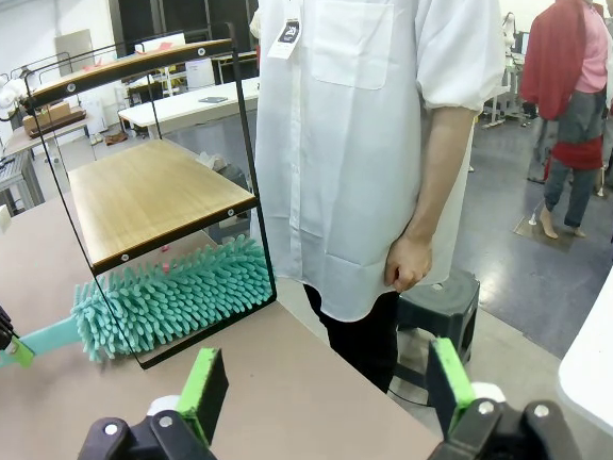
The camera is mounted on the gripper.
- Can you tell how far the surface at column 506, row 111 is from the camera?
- 3.915 m
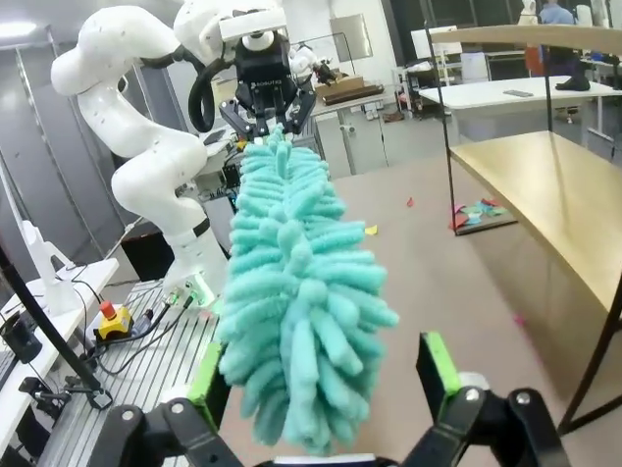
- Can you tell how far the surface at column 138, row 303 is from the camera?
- 0.936 m
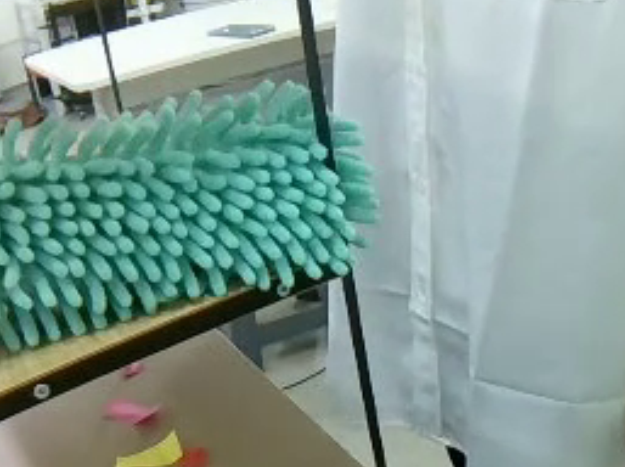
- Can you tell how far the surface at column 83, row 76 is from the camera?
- 1.850 m
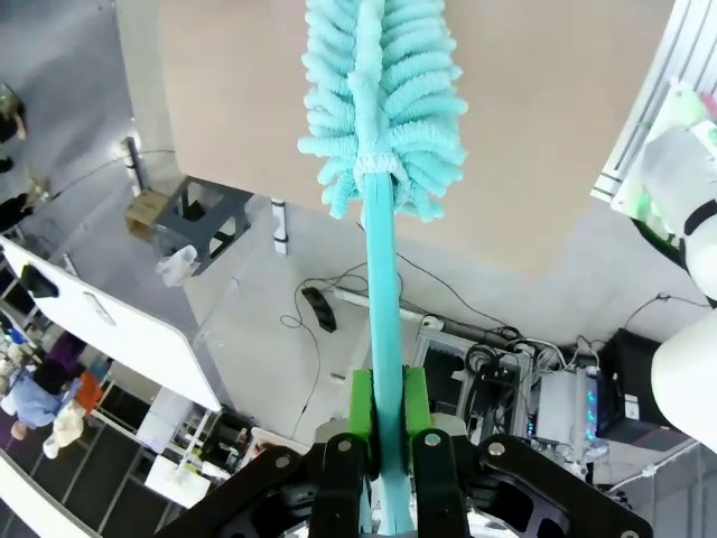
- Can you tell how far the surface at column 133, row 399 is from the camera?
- 6.100 m
